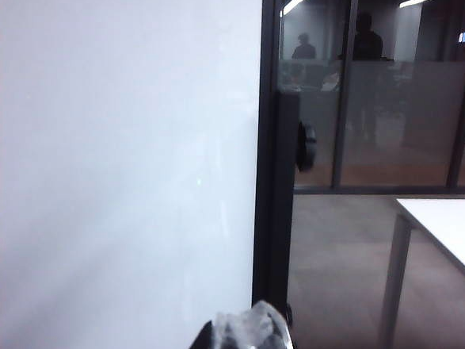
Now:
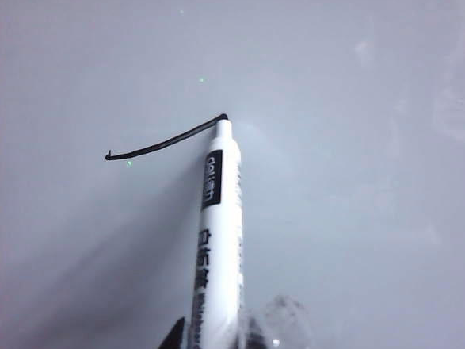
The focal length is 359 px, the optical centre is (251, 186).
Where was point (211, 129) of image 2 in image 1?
out of view
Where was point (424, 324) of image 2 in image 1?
[90, 285]
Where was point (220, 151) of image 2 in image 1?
out of view
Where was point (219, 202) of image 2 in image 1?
out of view
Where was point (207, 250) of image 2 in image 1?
out of view
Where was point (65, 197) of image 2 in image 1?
out of view
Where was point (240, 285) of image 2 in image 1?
out of view
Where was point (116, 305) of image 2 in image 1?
out of view
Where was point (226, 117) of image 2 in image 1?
out of view
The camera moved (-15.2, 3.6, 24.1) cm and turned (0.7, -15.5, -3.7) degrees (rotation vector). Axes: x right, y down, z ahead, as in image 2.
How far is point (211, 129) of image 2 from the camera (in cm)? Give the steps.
Match in image 1: out of view, so can't triangulate
Depth by eye ≈ 16.8 cm
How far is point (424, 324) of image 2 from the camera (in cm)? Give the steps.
Match in image 1: (90, 285)
Lens distortion: small
With the camera's turn undone = (90, 285) rotated by (-0.7, 15.5, 3.7) degrees = (190, 275)
Shift in x = 190 − 424 = -234 px
Pixels from centre = 190 − 251 = -61 px
Depth = (focal length × move right − pixels from centre × move ahead) / shift = (359 × (-15.2) − (-61) × 24.1) / (-234) = (-5456.8 − (-1470.1)) / (-234) = -3986.7 / (-234) = 17.0 cm
